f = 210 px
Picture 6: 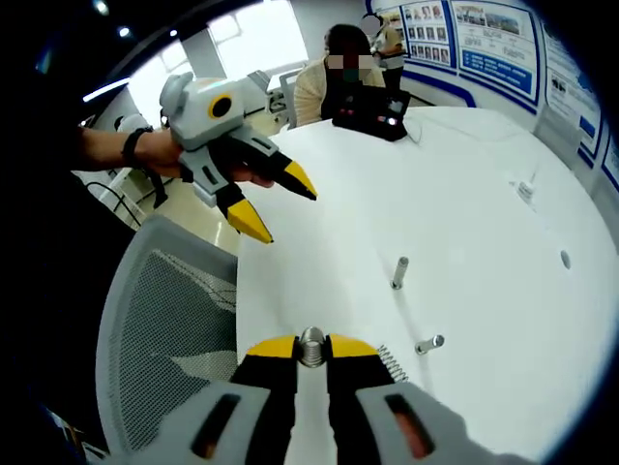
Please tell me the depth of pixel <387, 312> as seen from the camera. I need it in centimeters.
21.8
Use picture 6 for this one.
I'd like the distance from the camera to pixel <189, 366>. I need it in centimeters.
20.3
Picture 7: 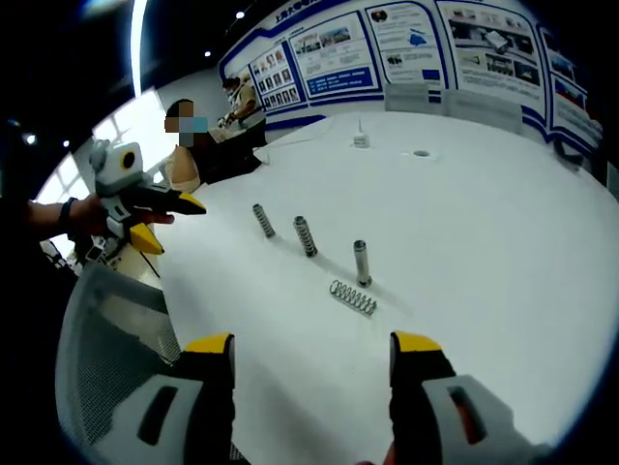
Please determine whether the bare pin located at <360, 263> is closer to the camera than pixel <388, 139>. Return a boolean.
True
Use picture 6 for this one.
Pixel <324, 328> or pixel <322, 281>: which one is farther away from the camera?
pixel <322, 281>
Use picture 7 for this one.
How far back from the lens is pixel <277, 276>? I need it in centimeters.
25.3
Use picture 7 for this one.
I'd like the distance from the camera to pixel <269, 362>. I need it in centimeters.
17.0
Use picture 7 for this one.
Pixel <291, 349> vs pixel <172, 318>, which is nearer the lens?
pixel <291, 349>
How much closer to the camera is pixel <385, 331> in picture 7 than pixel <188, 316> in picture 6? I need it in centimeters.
7.4
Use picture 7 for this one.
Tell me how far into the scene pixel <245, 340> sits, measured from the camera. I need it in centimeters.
19.4
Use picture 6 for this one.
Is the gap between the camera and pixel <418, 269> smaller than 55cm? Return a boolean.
True
